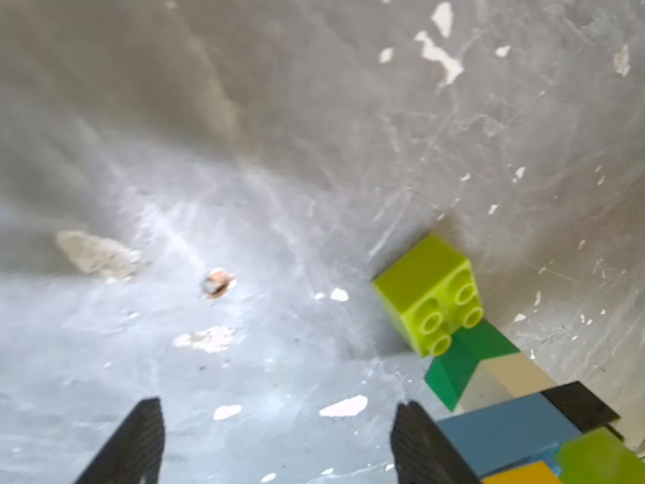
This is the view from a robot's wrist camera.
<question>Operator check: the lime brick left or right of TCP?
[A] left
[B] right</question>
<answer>[B]</answer>
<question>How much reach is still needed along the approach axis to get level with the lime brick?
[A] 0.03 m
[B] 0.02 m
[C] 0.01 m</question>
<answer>[A]</answer>
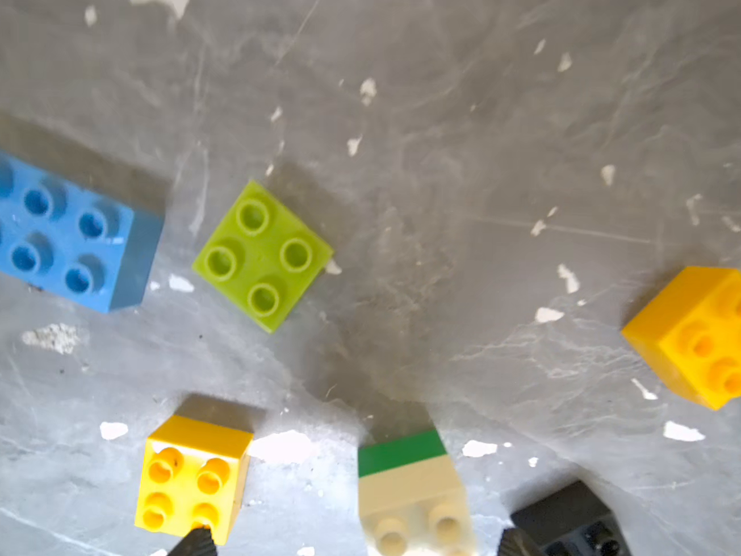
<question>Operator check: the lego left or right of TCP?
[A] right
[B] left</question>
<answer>[B]</answer>
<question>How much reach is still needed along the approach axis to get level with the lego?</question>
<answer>0.05 m.</answer>
